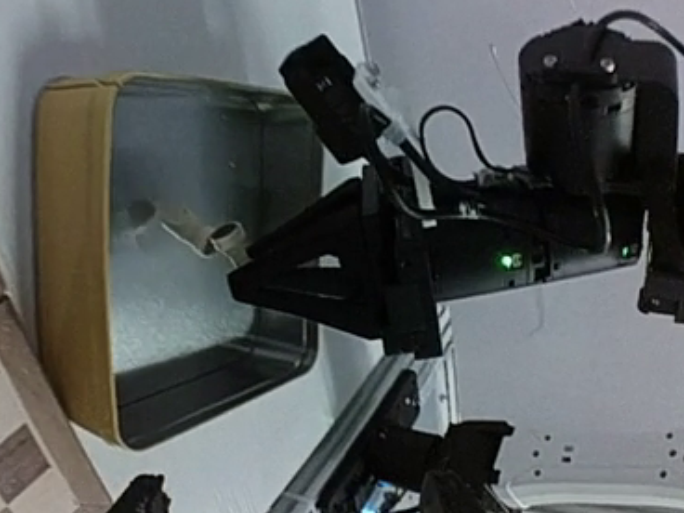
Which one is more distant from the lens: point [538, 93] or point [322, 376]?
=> point [322, 376]
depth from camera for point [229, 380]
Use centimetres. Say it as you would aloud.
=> thirty-nine centimetres
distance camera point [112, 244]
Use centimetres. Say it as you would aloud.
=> thirty-three centimetres
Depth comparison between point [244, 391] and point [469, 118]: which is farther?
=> point [469, 118]
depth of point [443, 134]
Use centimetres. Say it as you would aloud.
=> sixty-one centimetres
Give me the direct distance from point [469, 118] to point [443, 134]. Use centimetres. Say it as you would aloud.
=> three centimetres
